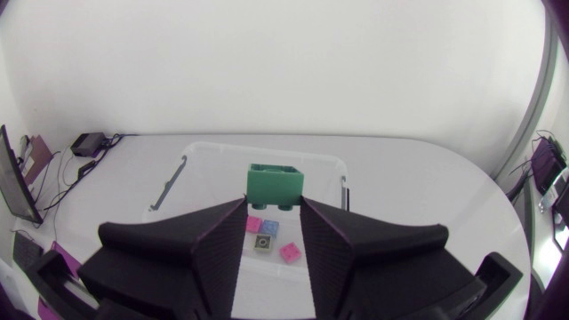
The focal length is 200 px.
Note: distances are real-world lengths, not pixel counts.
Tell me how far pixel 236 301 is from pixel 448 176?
2.204 feet

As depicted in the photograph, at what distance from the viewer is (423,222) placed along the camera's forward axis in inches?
14.77

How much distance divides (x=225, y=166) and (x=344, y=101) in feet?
1.28

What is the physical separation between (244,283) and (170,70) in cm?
59.2

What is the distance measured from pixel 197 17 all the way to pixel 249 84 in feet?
0.79

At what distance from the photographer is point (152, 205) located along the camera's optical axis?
263 millimetres

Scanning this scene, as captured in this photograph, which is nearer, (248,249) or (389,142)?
(248,249)

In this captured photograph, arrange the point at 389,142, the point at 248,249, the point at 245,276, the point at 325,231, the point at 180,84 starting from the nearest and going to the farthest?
the point at 325,231 → the point at 245,276 → the point at 248,249 → the point at 180,84 → the point at 389,142

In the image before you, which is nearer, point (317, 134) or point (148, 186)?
point (148, 186)

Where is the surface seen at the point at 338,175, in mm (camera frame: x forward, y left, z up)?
(297, -94, -39)

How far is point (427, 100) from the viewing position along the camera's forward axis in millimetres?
509

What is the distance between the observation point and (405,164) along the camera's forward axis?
51.9 cm

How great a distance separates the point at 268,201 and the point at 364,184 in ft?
1.44

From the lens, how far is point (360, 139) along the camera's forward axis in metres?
0.61

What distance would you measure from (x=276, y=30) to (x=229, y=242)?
0.49 metres

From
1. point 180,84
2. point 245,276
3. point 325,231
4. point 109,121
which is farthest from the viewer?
point 109,121

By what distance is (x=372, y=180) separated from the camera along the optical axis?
487 millimetres

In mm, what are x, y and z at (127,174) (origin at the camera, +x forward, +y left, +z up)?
(542, 499, -84)

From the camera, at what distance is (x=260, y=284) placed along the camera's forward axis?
31.9 cm

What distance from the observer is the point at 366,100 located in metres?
0.55

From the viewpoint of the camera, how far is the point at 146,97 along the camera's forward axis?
0.58m

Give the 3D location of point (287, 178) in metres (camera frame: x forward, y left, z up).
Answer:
(0.110, -0.006, -0.016)

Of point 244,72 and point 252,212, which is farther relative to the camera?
point 244,72
